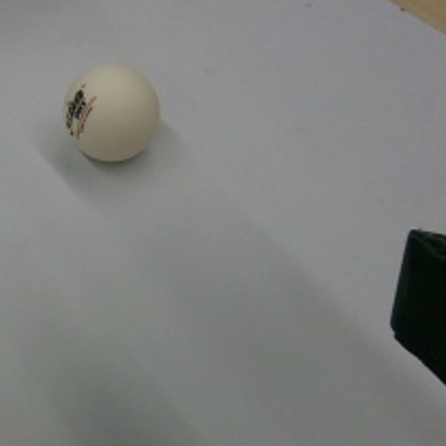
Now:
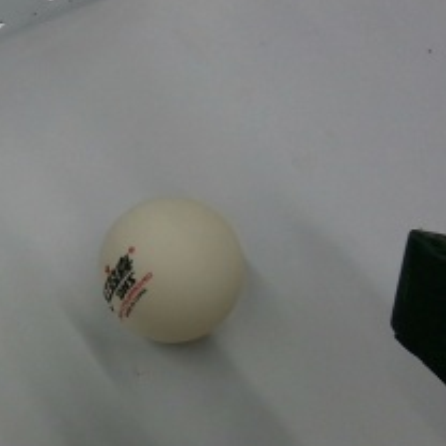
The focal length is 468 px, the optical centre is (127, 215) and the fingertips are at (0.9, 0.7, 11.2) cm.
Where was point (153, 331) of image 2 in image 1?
[98, 142]
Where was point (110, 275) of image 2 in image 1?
[70, 105]
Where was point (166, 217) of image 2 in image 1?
[106, 69]
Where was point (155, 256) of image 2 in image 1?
[99, 87]
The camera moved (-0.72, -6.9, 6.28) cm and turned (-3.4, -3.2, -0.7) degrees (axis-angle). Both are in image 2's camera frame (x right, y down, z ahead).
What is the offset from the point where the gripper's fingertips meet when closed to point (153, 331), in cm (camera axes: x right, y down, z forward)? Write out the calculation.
Same point in image 1: (98, 142)
Lens distortion: small
Corrected for the turn = (98, 142) rotated by (3.4, 3.2, 0.7) degrees = (125, 113)
Shift in y = 113 - 331 = -218 px
Pixels from centre = 113 - 215 = -102 px
Depth = (focal length * move down - pixels from centre * move ahead) / shift = (468 * (-6.9) - (-102) * 6.28) / (-218) = (-3229.2 - (-640.56)) / (-218) = -2588.64 / (-218) = 11.9 cm
Right of the camera = (x - centre x) * depth / focal length = (153 - 127) * 11.9 / 468 = 0.7 cm
Down from the camera = (y - centre y) * depth / focal length = (331 - 215) * 11.9 / 468 = 2.9 cm
From the fingertips = (right, down, depth) - fingertips = (0.7, 2.9, 11.9) - (0.9, 0.7, 11.2) = (-0.2, 2.2, 0.7) cm
Between the fingers? no
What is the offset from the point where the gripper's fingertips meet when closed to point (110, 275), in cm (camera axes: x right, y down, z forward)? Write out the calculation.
Same point in image 1: (70, 105)
Lens distortion: small
Corrected for the turn = (70, 105) rotated by (3.4, 3.2, 0.7) degrees = (97, 75)
Shift in y = 75 - 275 = -200 px
Pixels from centre = 75 - 215 = -140 px
Depth = (focal length * move down - pixels from centre * move ahead) / shift = (468 * (-6.9) - (-140) * 6.28) / (-200) = (-3229.2 - (-879.2)) / (-200) = -2350 / (-200) = 11.8 cm
Right of the camera = (x - centre x) * depth / focal length = (110 - 127) * 11.8 / 468 = -0.4 cm
Down from the camera = (y - centre y) * depth / focal length = (275 - 215) * 11.8 / 468 = 1.5 cm
From the fingertips = (right, down, depth) - fingertips = (-0.4, 1.5, 11.8) - (0.9, 0.7, 11.2) = (-1.3, 0.8, 0.6) cm
Between the fingers? yes
